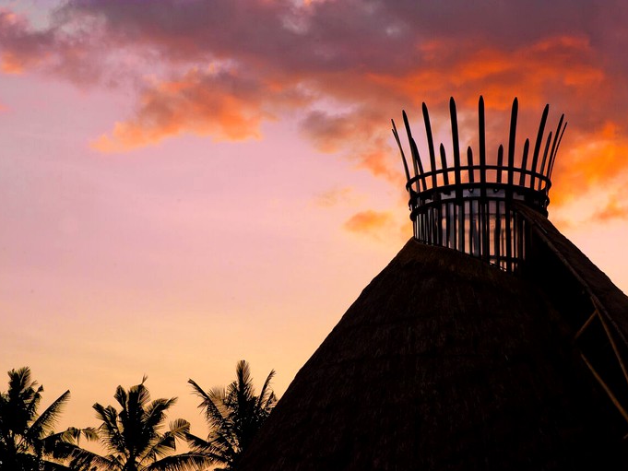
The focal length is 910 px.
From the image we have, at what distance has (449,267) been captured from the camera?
21427 millimetres

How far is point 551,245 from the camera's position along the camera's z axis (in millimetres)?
19743

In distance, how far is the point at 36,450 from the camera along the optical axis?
5059cm

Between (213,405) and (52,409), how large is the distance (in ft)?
30.9

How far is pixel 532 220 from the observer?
2118cm

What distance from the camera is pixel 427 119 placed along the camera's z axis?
23103mm

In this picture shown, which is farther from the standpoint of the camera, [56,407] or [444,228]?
[56,407]

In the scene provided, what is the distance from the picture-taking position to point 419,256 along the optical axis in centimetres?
2254

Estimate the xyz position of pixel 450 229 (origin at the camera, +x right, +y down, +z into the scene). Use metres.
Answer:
(3.37, -0.16, 22.39)

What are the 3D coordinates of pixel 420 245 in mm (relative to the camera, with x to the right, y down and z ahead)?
(2699, 258, 23059)

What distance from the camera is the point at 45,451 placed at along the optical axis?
51.0m

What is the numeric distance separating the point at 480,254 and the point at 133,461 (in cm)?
3525

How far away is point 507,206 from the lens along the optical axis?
22093 mm

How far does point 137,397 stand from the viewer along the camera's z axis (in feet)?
171

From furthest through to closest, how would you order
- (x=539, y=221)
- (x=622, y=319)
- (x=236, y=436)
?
(x=236, y=436)
(x=539, y=221)
(x=622, y=319)

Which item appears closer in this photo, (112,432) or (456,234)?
(456,234)

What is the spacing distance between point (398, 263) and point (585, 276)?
222 inches

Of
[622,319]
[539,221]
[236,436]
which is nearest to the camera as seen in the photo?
[622,319]

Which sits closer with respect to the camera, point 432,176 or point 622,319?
point 622,319

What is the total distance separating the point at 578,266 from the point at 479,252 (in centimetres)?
321

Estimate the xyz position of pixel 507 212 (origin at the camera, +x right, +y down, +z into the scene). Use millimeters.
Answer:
(4715, -561, 22031)

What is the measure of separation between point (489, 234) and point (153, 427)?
114 feet

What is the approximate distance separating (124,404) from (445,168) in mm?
34379
